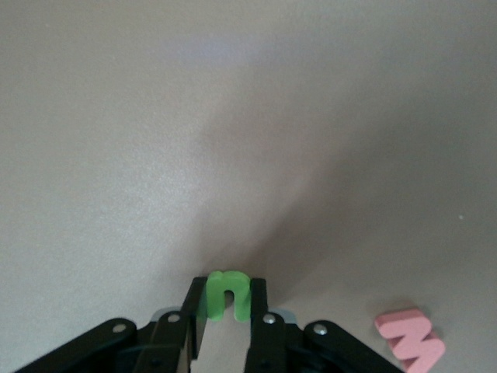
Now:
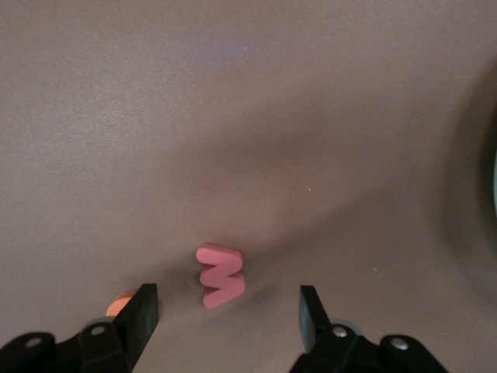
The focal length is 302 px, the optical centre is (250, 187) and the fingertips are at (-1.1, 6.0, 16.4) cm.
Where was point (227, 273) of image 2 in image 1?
[419, 338]
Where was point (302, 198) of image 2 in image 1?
[456, 231]
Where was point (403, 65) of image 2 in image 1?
out of view
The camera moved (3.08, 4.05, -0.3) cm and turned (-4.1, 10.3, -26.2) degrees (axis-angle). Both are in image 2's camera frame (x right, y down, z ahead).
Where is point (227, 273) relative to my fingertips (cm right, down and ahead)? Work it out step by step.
In image 1: (419, 338)
Lens distortion: small
With the camera's turn undone = (419, 338) rotated by (4.1, -10.3, 26.2) degrees = (281, 346)
Shift in y = 346 − 273 = 73 px
Pixels from centre = 346 − 187 = 159 px
Depth = (focal length × move down − pixels from centre × move ahead) / shift = (302 × 4.05 − 159 × (-0.3)) / 73 = (1223.1 − (-47.7)) / 73 = 1270.8 / 73 = 17.4 cm
Right of the camera = (x − centre x) × depth / focal length = (227 − 250) × 17.4 / 302 = -1.3 cm
Down from the camera = (y − centre y) × depth / focal length = (273 − 187) × 17.4 / 302 = 5.0 cm
From the fingertips = (right, down, depth) − fingertips = (-1.3, 5.0, 17.4) − (-1.1, 6.0, 16.4) = (-0.2, -1.0, 1.0) cm
If I closed now, would that point be between the fingertips? maybe
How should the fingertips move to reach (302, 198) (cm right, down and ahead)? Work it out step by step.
In image 1: (456, 231)
Lens distortion: small
With the camera's turn undone = (456, 231) rotated by (4.1, -10.3, 26.2) degrees = (353, 273)
Shift in y = 273 − 198 = 75 px
Pixels from centre = 273 − 187 = 86 px
Depth = (focal length × move down − pixels from centre × move ahead) / shift = (302 × 4.05 − 86 × (-0.3)) / 75 = (1223.1 − (-25.8)) / 75 = 1248.9 / 75 = 16.7 cm
Right of the camera = (x − centre x) × depth / focal length = (302 − 250) × 16.7 / 302 = 2.9 cm
Down from the camera = (y − centre y) × depth / focal length = (198 − 187) × 16.7 / 302 = 0.6 cm
From the fingertips = (right, down, depth) − fingertips = (2.9, 0.6, 16.7) − (-1.1, 6.0, 16.4) = (4.0, -5.4, 0.3) cm
If I closed now, would that point be between the fingertips? no
